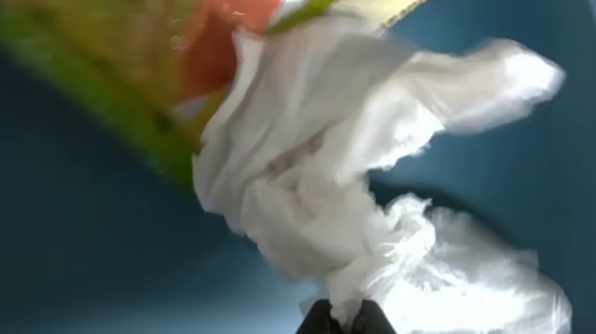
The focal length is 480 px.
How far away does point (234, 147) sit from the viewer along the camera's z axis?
3.85 inches

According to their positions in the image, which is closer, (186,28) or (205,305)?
(186,28)

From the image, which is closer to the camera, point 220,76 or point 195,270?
point 220,76

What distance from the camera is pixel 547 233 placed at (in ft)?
0.332

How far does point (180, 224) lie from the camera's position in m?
0.125

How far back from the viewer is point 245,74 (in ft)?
0.314

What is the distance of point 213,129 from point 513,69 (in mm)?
58

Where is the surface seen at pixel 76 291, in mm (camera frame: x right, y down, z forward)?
(-53, 30, 122)

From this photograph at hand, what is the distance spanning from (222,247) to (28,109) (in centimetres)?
5.6

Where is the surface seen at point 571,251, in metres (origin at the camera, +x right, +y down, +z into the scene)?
(0.058, 0.018, 0.097)

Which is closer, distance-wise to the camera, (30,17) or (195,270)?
(30,17)

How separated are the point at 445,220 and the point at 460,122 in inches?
1.35

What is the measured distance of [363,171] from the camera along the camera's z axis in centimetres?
8.9

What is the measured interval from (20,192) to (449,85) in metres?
0.101

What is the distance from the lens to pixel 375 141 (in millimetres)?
86

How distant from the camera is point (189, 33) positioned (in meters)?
0.095

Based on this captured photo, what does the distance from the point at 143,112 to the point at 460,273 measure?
7.4 cm

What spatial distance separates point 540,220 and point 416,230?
30mm

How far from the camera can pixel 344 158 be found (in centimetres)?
8.7

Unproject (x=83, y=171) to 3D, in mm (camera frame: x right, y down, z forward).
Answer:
(-51, 1, 122)

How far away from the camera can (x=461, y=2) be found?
10.5 cm
